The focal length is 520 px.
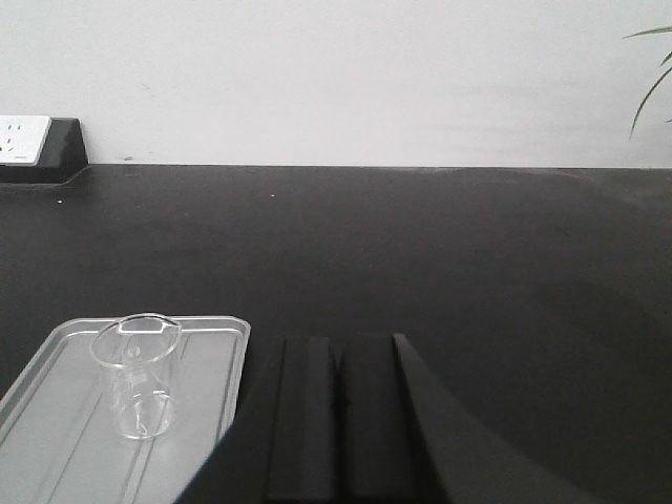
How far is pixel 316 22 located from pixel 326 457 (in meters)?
0.72

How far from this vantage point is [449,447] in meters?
0.08

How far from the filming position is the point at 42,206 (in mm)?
640

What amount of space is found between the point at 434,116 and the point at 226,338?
20.49 inches

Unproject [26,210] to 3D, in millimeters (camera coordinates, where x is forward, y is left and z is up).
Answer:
(626, 367, 29)

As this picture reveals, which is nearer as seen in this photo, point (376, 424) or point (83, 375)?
point (376, 424)

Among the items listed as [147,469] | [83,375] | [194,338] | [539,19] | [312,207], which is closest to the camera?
[147,469]

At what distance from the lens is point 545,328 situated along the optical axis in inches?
17.25

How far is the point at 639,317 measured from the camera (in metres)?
0.46

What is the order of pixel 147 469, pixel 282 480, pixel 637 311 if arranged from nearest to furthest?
pixel 282 480 < pixel 147 469 < pixel 637 311

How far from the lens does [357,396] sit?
0.09 meters

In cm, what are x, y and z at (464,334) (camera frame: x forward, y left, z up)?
(42.7, -10.7, -8.2)

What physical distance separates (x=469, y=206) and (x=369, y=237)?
0.559 feet

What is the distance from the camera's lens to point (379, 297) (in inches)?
18.64

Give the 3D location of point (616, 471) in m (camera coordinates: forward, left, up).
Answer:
(0.308, -0.166, -0.140)

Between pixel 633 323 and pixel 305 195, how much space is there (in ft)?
1.34

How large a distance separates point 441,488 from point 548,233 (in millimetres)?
591

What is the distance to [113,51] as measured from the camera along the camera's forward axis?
72.6cm

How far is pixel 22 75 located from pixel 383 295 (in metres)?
0.61

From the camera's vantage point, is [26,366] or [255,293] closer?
[26,366]

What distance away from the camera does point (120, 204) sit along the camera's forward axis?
65.4 cm

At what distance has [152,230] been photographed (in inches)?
23.20

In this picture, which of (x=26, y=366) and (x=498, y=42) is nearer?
(x=26, y=366)
